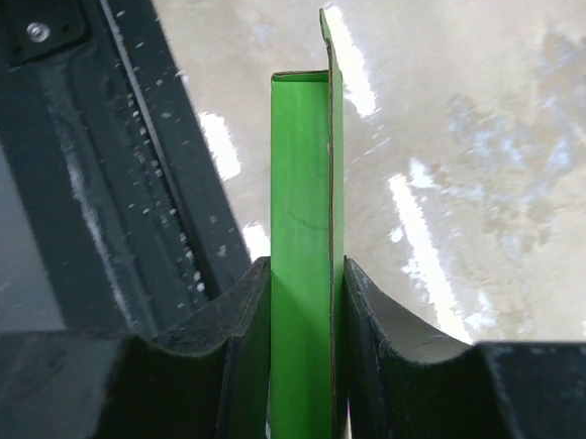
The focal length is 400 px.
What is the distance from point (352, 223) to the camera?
0.295 meters

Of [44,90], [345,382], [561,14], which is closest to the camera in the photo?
[345,382]

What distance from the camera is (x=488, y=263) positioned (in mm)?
283

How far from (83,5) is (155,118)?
0.345ft

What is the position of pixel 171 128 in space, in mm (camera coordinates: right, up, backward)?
(-94, 70, -309)

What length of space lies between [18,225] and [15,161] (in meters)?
0.049

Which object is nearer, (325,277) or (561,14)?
(325,277)

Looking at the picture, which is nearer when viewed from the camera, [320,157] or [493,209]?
[320,157]

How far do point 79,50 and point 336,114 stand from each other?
272 millimetres

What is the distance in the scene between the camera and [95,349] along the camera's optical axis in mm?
34

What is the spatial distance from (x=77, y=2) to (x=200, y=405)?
0.355 metres

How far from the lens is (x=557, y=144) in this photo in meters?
0.278

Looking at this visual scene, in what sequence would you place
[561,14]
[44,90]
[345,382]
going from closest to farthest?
[345,382]
[561,14]
[44,90]

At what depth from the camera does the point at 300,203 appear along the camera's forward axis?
128 mm

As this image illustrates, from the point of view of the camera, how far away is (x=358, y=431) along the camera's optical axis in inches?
3.38

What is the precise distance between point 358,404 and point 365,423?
0.034 ft

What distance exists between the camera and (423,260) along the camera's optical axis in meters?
0.289

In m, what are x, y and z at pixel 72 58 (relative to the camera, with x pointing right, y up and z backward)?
(-0.171, 0.126, -0.313)

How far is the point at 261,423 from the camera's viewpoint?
9.6 centimetres

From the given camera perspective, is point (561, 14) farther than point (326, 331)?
Yes

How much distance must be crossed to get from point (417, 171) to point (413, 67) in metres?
0.077

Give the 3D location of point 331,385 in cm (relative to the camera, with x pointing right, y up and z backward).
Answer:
(1.1, -4.8, -11.5)

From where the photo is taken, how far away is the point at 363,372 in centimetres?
7.7
